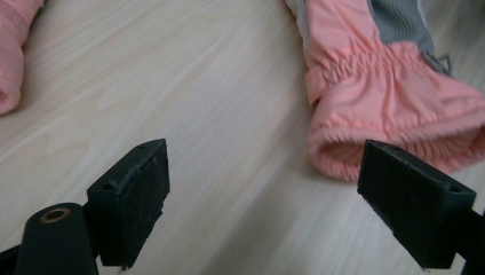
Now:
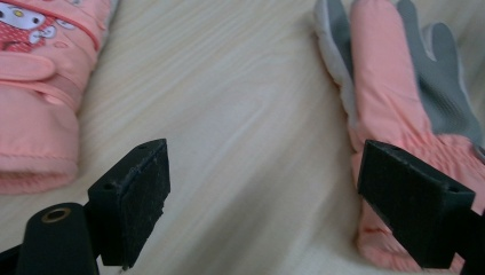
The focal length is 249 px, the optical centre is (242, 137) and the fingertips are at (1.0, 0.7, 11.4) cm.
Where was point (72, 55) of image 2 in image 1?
out of view
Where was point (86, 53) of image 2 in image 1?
out of view
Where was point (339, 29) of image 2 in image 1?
out of view
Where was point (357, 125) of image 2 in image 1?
[308, 41]
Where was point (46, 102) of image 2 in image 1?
out of view
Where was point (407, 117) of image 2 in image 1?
[355, 26]
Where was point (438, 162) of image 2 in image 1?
[385, 65]
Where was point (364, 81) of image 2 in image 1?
out of view
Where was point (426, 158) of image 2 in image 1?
[372, 63]
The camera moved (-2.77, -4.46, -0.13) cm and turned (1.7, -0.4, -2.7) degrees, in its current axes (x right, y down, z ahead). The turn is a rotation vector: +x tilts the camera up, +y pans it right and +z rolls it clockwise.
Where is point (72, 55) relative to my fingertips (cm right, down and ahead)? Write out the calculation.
In image 1: out of view, so can't triangulate
Estimated depth ≈ 15.8 cm
Right of the camera = (x − centre x) × depth ÷ focal length = (72 − 242) × 15.8 ÷ 249 = -10.8 cm
Down from the camera = (y − centre y) × depth ÷ focal length = (55 − 137) × 15.8 ÷ 249 = -5.2 cm
From the fingertips = (right, down, depth) − fingertips = (-10.8, -5.2, 15.8) − (1.0, 0.7, 11.4) = (-11.8, -5.9, 4.4) cm
If I closed now, would that point be between the fingertips? no
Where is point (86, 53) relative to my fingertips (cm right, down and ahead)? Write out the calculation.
In image 1: out of view, so can't triangulate
Estimated depth ≈ 16.6 cm
Right of the camera = (x − centre x) × depth ÷ focal length = (86 − 242) × 16.6 ÷ 249 = -10.4 cm
Down from the camera = (y − centre y) × depth ÷ focal length = (53 − 137) × 16.6 ÷ 249 = -5.6 cm
From the fingertips = (right, down, depth) − fingertips = (-10.4, -5.6, 16.6) − (1.0, 0.7, 11.4) = (-11.4, -6.3, 5.2) cm
If I closed now, would that point be between the fingertips? no
